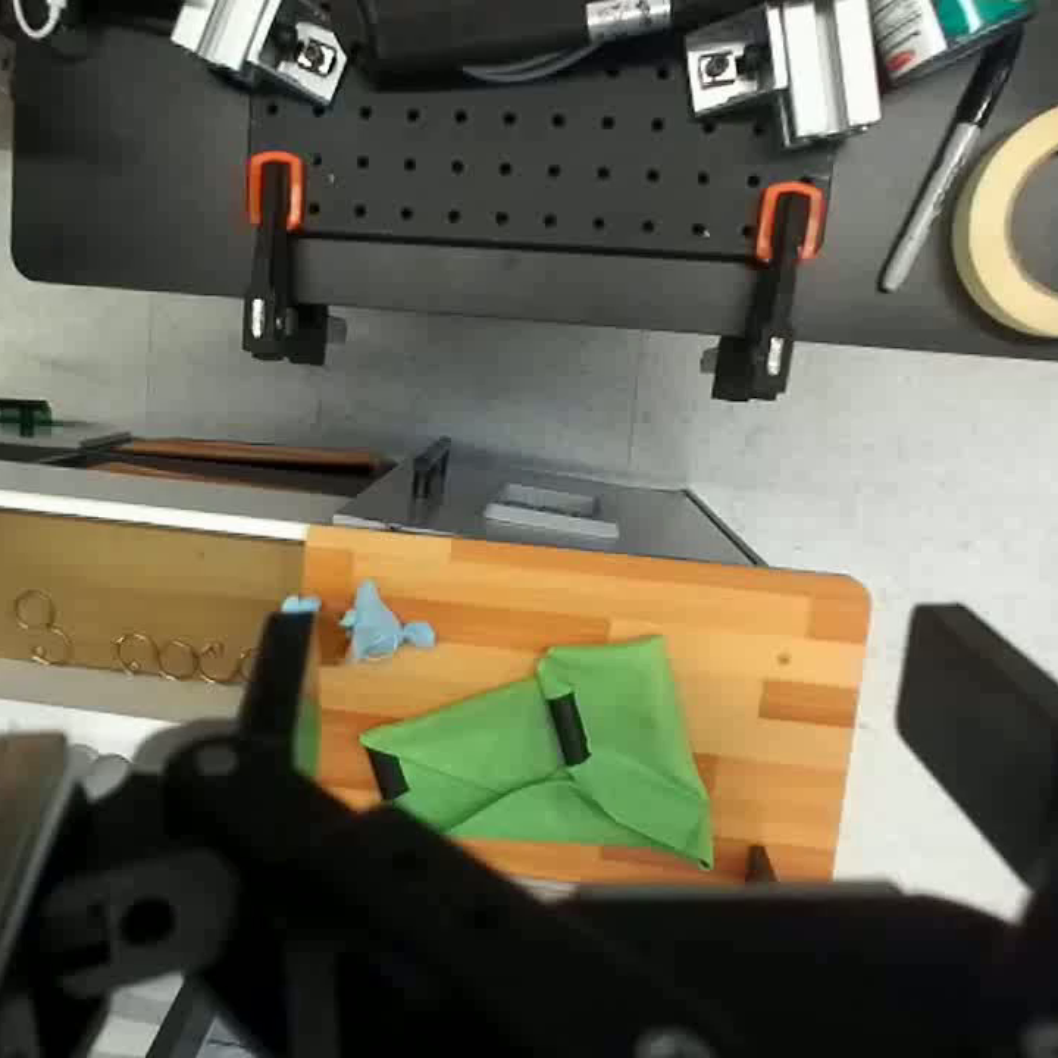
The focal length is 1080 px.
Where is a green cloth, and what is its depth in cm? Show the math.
Location: (623, 744)
Endpoints: (376, 784), (690, 751)
Span in pixels = sqrt((690 - 376)^2 + (784 - 751)^2) = 316 px
Actual span: about 23.4 cm
Depth = focal length * actual span / span in pixels = 1080 * 23.4 / 316 = 80.0 cm
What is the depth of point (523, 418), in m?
1.38
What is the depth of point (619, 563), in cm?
76.9
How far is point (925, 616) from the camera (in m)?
0.15
